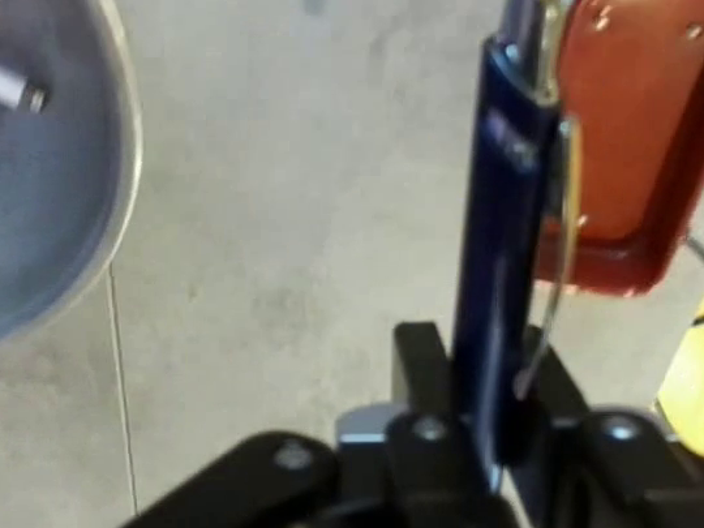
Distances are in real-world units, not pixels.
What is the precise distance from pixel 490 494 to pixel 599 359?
0.285 metres

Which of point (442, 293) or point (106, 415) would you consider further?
point (106, 415)

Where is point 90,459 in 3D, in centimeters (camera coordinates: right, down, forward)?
(-12.4, 9.3, 44.4)

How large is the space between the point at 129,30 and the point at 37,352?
162 mm

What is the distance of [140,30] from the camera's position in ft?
0.972

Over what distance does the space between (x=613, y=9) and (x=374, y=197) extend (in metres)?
0.106

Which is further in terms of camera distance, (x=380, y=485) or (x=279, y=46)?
(x=279, y=46)

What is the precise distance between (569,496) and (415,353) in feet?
0.114

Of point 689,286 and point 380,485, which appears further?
point 689,286

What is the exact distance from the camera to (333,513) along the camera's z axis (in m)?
0.118

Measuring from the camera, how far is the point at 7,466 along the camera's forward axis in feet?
1.481

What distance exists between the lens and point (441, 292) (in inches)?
14.29

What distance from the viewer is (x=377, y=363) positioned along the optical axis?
390mm

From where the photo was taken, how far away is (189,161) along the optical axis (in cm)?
32.9

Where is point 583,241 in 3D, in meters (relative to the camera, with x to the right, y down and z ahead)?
(0.075, -0.007, 0.318)

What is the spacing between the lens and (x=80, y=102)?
0.285 m

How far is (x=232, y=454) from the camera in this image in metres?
0.120

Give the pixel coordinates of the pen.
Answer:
(502, 213)
